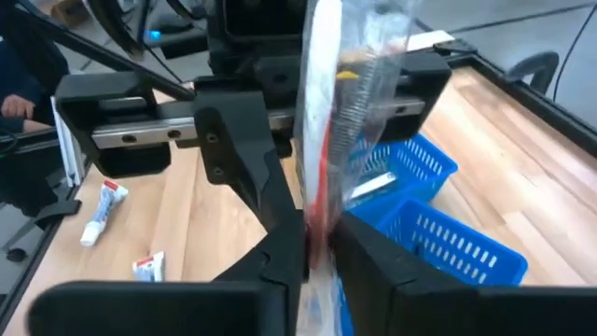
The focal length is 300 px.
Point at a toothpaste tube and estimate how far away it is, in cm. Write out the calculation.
Pixel: (115, 191)
Edge pixels: (80, 241), (117, 184)
Span in pixels = √((117 - 80)² + (241 - 184)²) = 68 px
True span ≈ 9.4 cm
Distance from the camera = focal length × true span / span in pixels = 300 × 9.4 / 68 = 41.5 cm
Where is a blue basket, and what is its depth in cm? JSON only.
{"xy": [463, 252], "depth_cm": 28.1}
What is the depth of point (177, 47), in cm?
77.1
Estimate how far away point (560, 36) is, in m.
2.292
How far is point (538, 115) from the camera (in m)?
0.447
